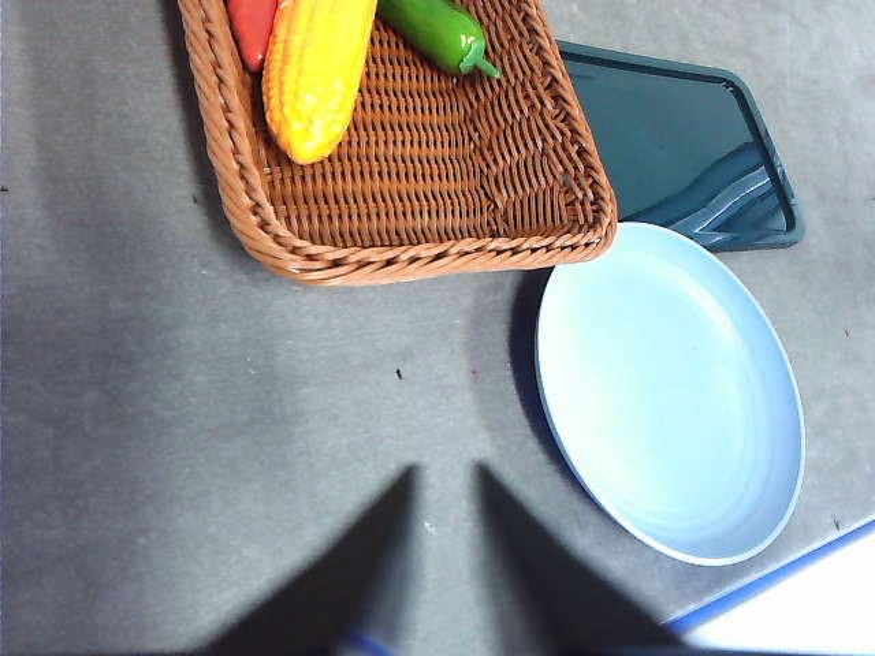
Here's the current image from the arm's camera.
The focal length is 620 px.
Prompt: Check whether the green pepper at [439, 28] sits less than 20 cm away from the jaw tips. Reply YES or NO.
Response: NO

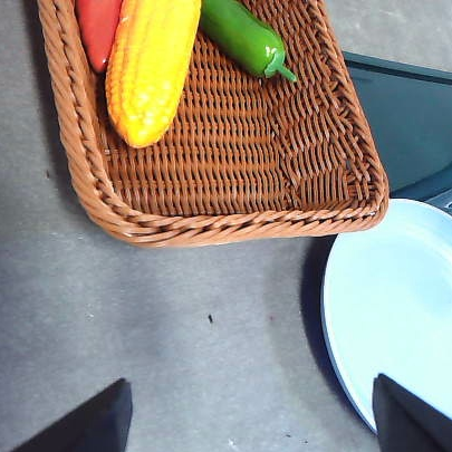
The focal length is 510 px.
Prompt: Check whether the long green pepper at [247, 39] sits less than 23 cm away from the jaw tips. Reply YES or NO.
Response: NO

